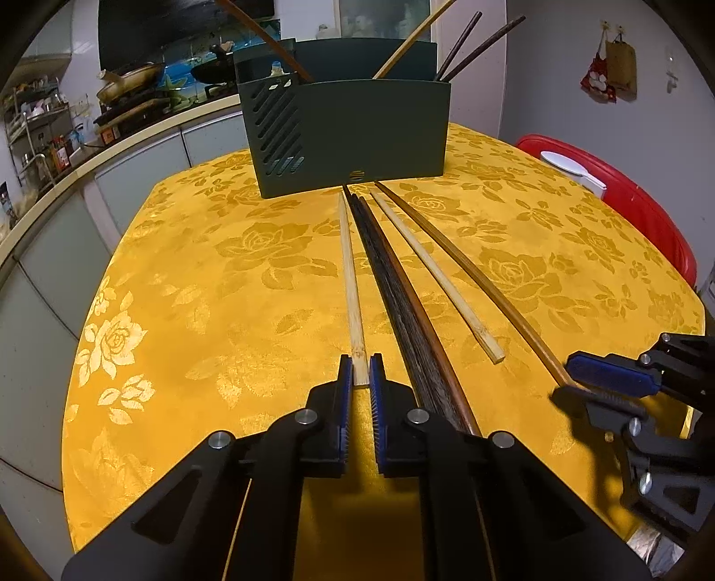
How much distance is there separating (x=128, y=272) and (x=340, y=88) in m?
0.267

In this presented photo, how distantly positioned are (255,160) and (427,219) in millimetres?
176

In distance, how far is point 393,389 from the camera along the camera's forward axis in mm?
95

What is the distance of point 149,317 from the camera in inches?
6.34

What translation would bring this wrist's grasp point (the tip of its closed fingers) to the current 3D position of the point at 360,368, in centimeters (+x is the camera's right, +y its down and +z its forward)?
(0.2, 0.0, 0.1)

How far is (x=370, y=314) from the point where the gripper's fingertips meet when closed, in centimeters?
3.6

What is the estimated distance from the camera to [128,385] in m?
0.123

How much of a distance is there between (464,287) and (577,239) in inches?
6.35

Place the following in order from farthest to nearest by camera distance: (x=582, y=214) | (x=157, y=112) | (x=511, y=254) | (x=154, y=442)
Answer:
(x=157, y=112) > (x=582, y=214) > (x=511, y=254) > (x=154, y=442)

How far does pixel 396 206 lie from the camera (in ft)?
0.786

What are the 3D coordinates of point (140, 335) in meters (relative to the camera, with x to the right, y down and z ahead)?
(-0.154, 0.027, 0.150)

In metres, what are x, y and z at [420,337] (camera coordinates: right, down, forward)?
(0.033, 0.021, 0.139)

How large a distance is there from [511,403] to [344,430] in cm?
8.8

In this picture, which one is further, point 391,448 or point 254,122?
point 254,122

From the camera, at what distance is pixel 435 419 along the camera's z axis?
76 mm

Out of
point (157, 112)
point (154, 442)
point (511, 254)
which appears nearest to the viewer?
point (154, 442)

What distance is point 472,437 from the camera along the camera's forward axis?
2.81 inches

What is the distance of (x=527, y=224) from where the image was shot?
0.218 m

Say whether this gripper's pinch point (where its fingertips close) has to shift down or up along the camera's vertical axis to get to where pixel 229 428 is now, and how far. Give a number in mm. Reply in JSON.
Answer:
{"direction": "down", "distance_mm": 28}

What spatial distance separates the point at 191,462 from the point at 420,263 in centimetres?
17.0

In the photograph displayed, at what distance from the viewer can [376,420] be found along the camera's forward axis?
0.264 ft

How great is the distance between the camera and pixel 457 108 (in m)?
0.686

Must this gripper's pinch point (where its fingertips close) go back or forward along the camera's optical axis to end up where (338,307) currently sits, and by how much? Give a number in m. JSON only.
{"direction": "forward", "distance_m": 0.030}

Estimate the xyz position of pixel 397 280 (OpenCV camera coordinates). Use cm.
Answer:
(2.5, -1.0, 16.8)

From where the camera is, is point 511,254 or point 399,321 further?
point 511,254

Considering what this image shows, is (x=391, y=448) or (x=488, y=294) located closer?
(x=391, y=448)

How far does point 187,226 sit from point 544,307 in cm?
32.9
